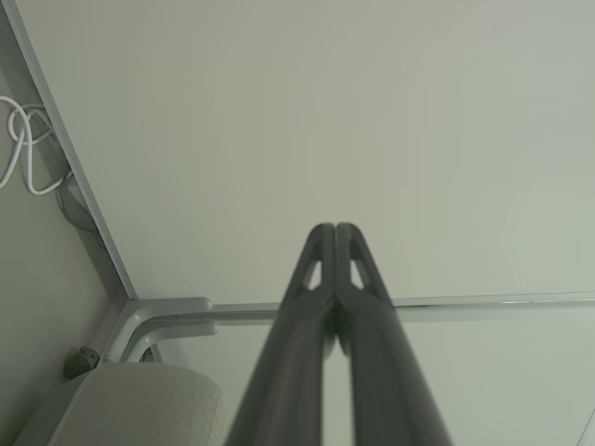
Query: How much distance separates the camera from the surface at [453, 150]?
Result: 27 inches
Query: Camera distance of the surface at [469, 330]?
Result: 37 inches
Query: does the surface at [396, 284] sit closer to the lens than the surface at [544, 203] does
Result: No
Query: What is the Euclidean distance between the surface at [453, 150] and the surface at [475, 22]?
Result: 8 inches
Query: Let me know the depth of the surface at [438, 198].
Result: 30 inches
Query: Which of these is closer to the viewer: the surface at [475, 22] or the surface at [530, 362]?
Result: The surface at [475, 22]
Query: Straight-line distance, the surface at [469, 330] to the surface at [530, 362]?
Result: 8 inches
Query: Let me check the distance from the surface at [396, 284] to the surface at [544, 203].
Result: 13 inches
